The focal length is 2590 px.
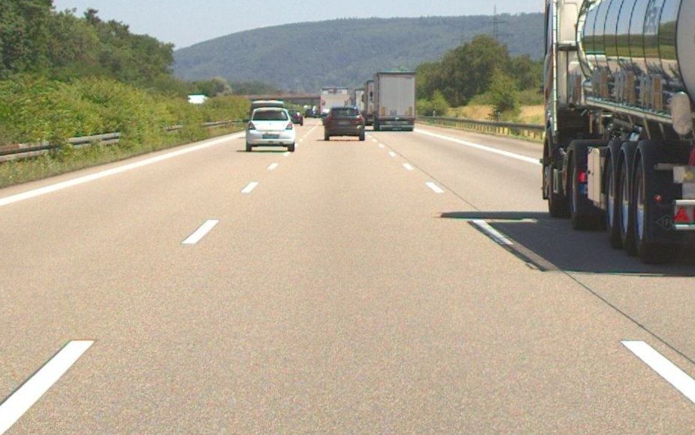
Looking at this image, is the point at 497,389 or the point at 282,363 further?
the point at 282,363

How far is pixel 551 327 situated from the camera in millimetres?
17654

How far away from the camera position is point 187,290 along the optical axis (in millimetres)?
21101

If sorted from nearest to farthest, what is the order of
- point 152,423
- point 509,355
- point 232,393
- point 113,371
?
point 152,423 → point 232,393 → point 113,371 → point 509,355

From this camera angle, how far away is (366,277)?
23.0 meters

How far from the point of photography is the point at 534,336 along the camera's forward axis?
56.9 feet

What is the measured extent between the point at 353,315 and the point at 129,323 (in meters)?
1.80

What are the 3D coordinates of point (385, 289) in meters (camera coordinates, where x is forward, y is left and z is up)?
(21.29, -0.32, -0.59)

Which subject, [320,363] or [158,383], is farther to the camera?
[320,363]

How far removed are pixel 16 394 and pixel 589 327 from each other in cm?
551

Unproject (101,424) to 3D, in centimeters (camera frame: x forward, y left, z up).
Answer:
(1245, 118, -98)

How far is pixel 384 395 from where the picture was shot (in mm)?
13818

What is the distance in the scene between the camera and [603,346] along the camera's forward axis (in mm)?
16557

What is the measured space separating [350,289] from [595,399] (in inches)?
304

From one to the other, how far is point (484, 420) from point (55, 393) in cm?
245

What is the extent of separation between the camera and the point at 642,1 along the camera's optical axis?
2859 cm

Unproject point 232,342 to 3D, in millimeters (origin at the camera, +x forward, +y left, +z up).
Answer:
(16751, 744, -802)

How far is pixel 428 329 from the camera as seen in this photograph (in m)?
17.8

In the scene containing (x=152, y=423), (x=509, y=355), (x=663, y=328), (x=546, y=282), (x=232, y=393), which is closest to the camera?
(x=152, y=423)

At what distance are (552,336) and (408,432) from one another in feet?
17.0

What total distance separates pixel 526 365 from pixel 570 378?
27.7 inches

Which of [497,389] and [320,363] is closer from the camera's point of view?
[497,389]

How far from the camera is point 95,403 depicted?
1339cm
